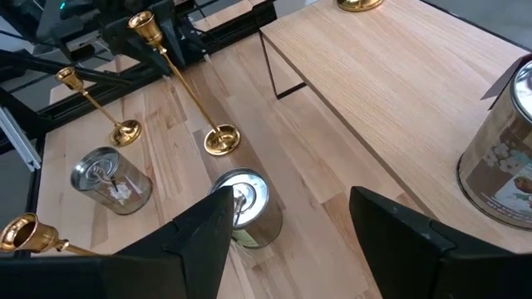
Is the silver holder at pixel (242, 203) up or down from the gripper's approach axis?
down
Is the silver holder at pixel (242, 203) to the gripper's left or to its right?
left
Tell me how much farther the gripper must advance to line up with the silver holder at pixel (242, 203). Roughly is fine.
~7 inches
